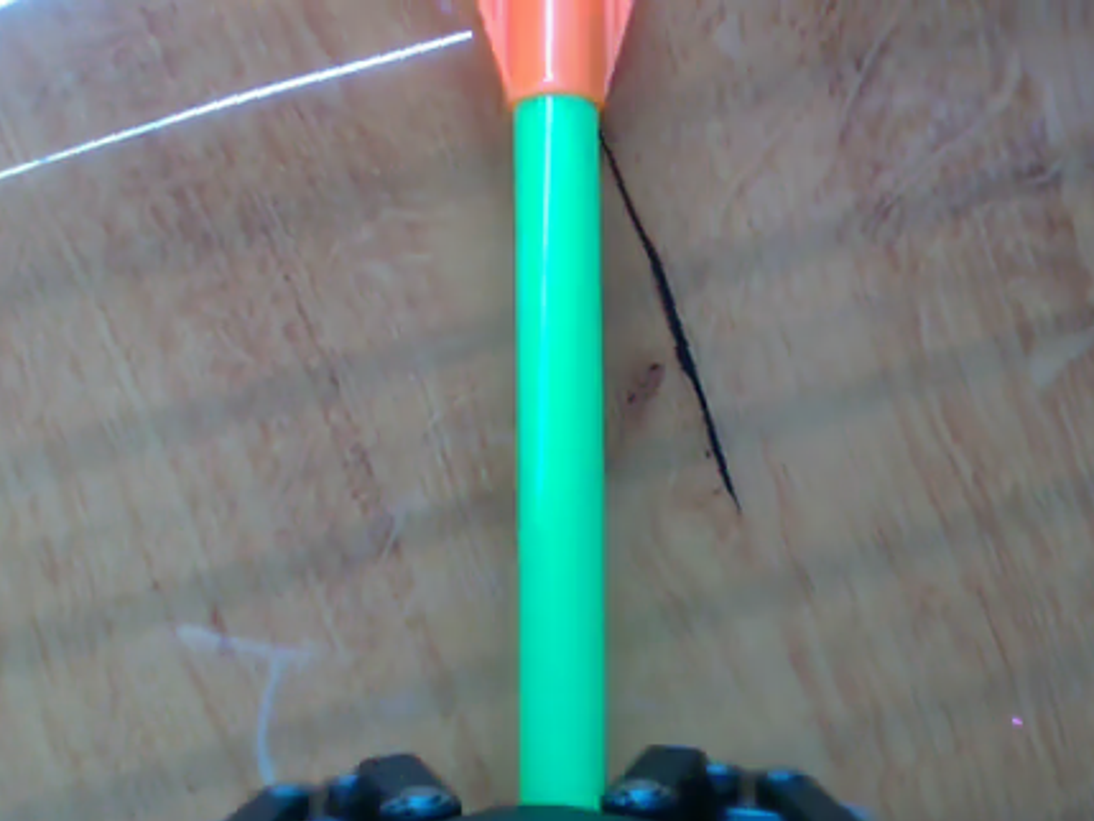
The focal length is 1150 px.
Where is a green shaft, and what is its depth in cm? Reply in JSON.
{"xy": [557, 118], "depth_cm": 25.7}
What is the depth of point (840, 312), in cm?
28.6
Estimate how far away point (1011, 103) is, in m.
0.289
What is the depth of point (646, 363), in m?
0.282
